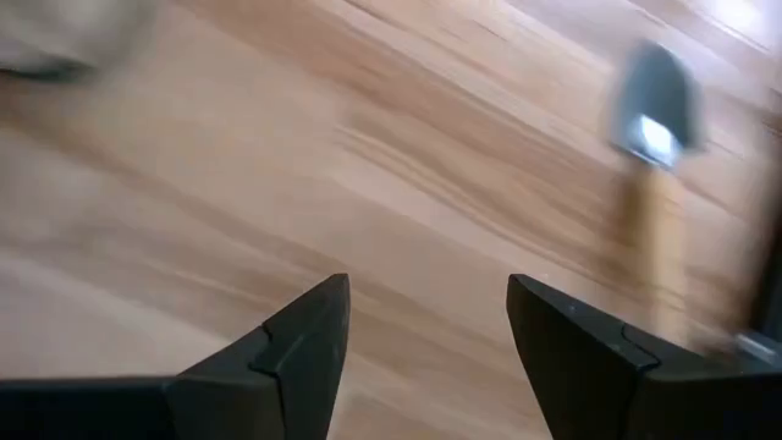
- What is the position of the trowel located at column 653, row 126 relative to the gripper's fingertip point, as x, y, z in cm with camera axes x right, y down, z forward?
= [14.2, -7.4, 12.6]
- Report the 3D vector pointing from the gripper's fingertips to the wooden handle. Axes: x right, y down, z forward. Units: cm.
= [14.3, -0.4, 12.0]
